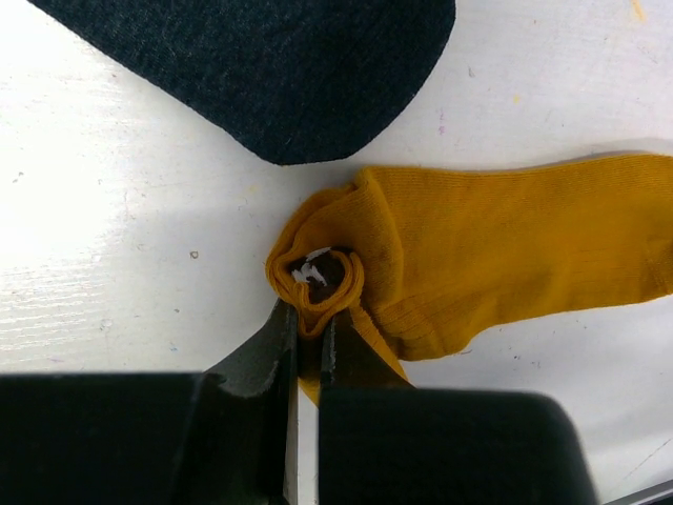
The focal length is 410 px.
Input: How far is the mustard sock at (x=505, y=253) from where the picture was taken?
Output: Relative to the camera, the mustard sock at (x=505, y=253) sits at a depth of 17.7 cm.
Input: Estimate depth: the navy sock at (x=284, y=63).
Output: From the viewpoint of this photo, the navy sock at (x=284, y=63) is 11.2 cm away.
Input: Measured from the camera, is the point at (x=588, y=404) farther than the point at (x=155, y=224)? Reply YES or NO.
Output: YES.
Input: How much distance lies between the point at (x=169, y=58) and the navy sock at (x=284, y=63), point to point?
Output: The point at (x=169, y=58) and the navy sock at (x=284, y=63) are 3.0 cm apart.
